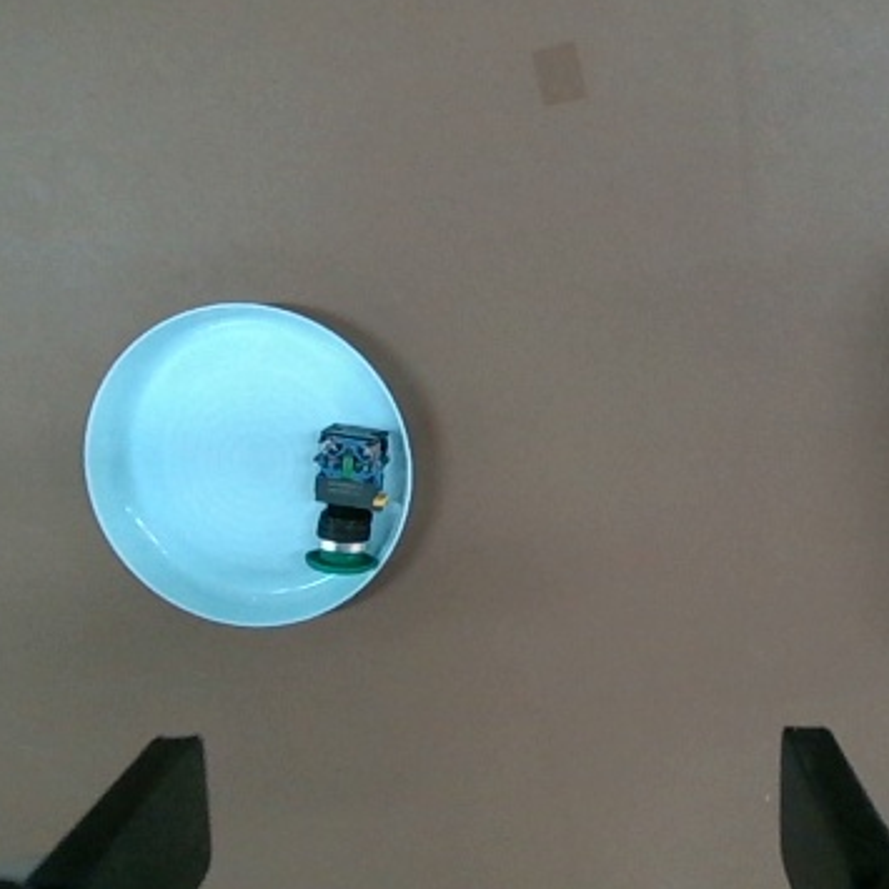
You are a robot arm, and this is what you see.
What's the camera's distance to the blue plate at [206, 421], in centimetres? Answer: 54.9 centimetres.
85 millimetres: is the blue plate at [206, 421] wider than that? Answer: Yes.
